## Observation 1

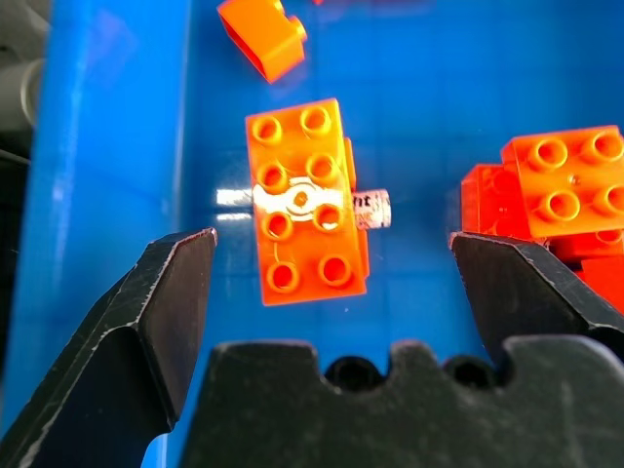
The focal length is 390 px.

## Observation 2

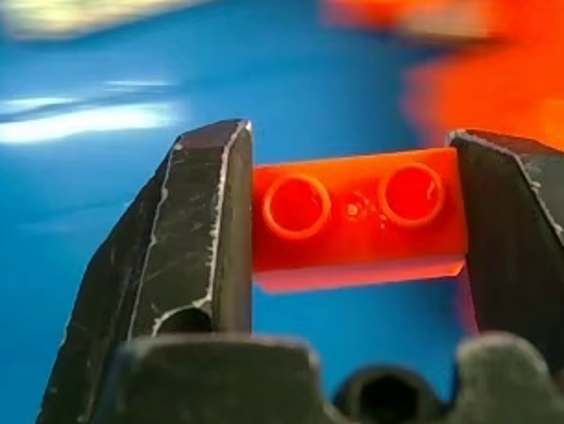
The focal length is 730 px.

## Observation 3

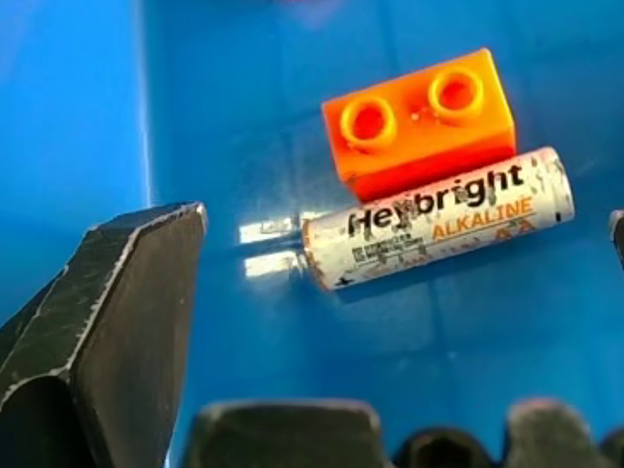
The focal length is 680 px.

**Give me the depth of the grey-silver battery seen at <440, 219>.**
I'd say 4.5in.

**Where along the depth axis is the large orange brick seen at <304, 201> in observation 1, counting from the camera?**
The camera is 4.3in from the large orange brick seen at <304, 201> in observation 1.

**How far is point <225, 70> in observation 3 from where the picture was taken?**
It's 5.7in away.

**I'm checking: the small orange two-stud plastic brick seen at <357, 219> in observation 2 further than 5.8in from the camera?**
No.

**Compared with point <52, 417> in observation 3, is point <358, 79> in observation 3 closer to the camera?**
No.

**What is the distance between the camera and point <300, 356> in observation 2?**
Around 2.5in.

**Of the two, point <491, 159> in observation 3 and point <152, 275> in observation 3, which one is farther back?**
Point <491, 159> in observation 3 is more distant.

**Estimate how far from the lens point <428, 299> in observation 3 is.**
Close to 4.8in.

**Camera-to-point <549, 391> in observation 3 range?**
4.4in or so.

